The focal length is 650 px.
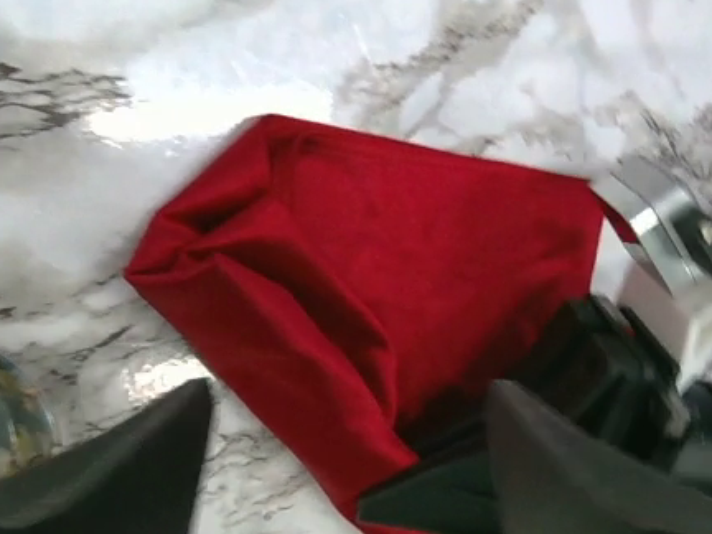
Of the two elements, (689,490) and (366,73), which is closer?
(689,490)

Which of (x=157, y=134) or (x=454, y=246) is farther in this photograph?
(x=454, y=246)

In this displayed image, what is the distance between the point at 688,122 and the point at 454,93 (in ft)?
0.557

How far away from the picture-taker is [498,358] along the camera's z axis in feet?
1.008

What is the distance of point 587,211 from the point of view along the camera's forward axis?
322 millimetres

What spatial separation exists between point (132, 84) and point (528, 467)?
0.171 metres

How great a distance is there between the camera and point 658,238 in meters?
0.215

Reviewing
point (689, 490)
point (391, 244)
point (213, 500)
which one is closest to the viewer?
point (689, 490)

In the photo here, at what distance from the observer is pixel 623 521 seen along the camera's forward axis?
0.068m

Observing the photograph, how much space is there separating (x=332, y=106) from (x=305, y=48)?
0.022m

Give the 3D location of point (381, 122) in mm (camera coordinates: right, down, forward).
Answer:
(10, -57, 261)

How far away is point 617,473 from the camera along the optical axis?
0.284 feet

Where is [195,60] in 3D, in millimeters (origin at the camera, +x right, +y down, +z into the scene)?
(-53, -68, 221)

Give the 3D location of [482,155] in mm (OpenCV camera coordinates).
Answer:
(56, -49, 289)

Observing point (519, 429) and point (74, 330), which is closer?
point (519, 429)

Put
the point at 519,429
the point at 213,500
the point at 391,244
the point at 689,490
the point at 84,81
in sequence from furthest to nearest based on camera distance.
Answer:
the point at 391,244, the point at 213,500, the point at 84,81, the point at 519,429, the point at 689,490

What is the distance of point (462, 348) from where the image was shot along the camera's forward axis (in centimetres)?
29.7

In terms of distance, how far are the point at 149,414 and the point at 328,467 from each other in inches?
5.78

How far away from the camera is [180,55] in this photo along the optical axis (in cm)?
21.9

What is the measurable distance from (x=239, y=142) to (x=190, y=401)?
123 millimetres

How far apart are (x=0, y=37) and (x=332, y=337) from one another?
0.473ft

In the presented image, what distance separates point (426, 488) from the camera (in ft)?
0.829

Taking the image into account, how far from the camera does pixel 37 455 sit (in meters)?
0.199
